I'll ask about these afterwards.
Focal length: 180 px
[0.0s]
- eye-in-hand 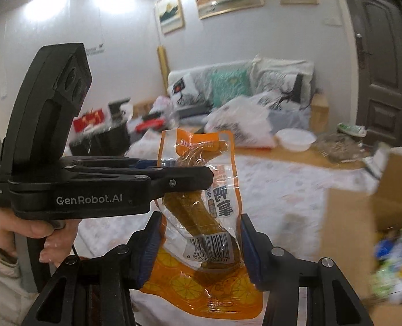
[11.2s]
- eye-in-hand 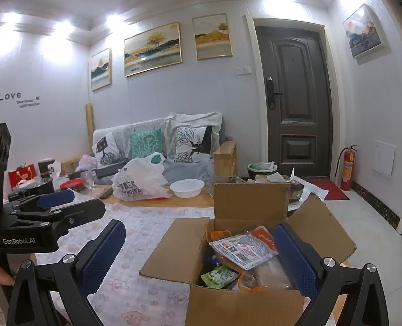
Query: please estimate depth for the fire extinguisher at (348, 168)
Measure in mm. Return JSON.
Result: {"value_mm": 1442}
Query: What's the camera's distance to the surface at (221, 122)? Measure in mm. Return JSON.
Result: {"value_mm": 1747}
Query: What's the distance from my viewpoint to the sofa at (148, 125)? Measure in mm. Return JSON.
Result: {"value_mm": 1930}
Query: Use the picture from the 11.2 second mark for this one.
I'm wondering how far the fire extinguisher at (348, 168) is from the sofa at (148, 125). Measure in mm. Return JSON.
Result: {"value_mm": 2305}
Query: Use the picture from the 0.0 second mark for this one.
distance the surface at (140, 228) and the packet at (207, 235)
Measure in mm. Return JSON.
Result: {"value_mm": 267}
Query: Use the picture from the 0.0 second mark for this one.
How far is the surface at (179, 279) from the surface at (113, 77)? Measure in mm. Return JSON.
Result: {"value_mm": 2197}
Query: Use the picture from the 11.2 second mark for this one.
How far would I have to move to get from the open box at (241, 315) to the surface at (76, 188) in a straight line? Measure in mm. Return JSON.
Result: {"value_mm": 1008}
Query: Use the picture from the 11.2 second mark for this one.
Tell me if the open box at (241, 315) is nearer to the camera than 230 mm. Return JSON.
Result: {"value": true}
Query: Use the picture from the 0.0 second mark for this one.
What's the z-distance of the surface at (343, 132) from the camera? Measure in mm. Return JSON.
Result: {"value_mm": 1050}
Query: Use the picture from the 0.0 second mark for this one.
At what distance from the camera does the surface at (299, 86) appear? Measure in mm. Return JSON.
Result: {"value_mm": 1275}
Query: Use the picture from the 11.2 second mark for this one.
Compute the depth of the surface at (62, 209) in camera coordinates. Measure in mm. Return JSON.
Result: {"value_mm": 108}
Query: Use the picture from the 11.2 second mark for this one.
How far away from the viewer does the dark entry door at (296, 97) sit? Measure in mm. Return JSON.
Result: {"value_mm": 1814}
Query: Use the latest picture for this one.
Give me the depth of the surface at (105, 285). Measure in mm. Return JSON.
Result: {"value_mm": 260}
